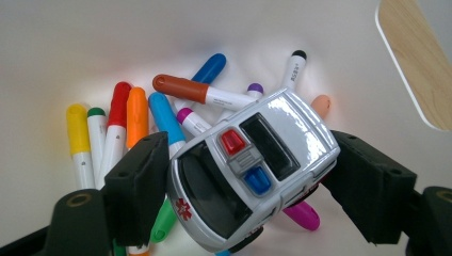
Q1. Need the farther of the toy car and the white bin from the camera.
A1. the white bin

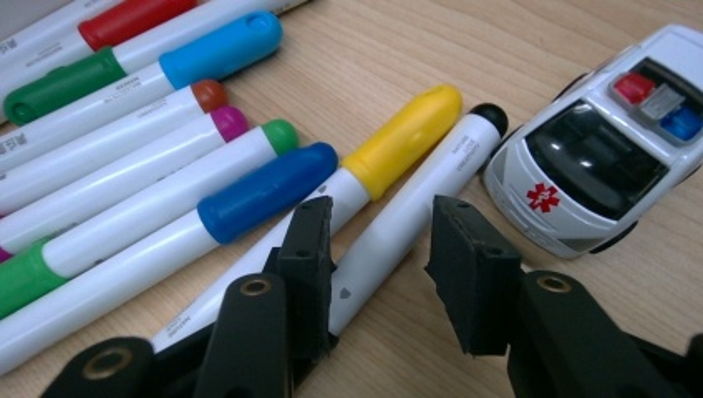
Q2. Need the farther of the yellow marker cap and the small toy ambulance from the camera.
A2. the yellow marker cap

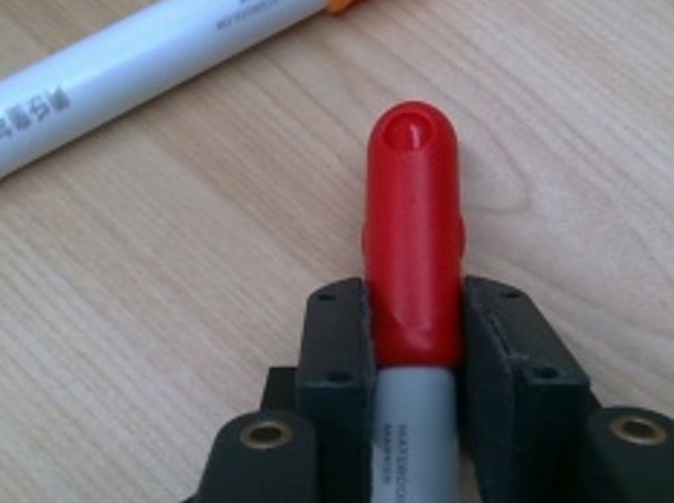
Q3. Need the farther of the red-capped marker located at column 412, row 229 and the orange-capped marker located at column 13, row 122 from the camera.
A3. the orange-capped marker

